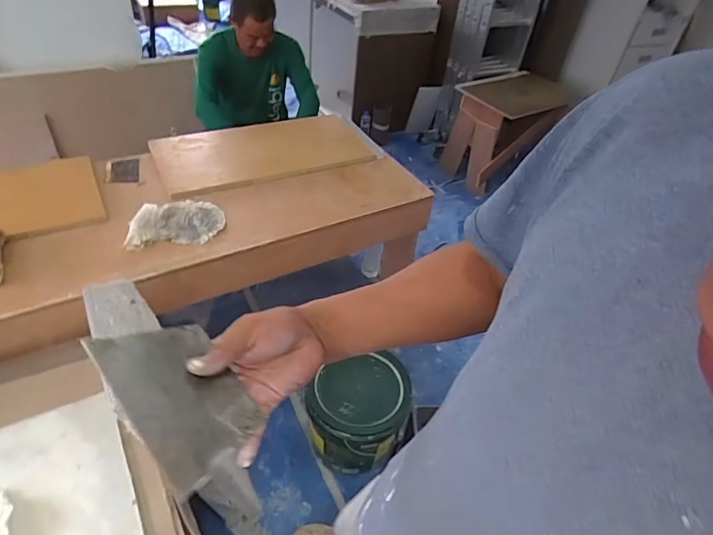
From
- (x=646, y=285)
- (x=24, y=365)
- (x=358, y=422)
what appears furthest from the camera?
(x=358, y=422)

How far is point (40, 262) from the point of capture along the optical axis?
1.141m

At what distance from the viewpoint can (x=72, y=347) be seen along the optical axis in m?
1.106

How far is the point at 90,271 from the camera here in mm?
1172

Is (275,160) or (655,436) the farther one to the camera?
(275,160)

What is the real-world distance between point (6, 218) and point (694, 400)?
163.3cm

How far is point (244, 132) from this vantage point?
1630 millimetres

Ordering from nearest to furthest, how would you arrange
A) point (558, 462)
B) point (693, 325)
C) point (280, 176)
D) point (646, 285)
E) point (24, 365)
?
point (693, 325) → point (646, 285) → point (558, 462) → point (24, 365) → point (280, 176)

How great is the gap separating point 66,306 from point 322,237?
680 millimetres

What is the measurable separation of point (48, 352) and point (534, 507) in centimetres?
116.3

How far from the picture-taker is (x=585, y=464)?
0.237 m

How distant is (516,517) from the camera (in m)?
0.273

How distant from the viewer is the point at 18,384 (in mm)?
1002

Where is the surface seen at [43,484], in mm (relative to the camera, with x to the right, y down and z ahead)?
(-594, 412, 882)

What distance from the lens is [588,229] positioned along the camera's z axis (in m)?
0.266

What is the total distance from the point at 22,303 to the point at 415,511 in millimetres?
1113

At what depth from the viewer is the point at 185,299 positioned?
1.271 metres

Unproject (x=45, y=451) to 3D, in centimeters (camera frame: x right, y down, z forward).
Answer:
(-61.1, 36.1, 91.3)

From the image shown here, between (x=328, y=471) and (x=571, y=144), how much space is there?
133.9cm

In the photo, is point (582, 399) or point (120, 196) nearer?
point (582, 399)

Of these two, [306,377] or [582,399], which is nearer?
[582,399]

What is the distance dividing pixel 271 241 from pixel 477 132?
1.914 metres

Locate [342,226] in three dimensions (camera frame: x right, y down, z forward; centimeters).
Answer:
(-4.2, -12.6, 142.0)
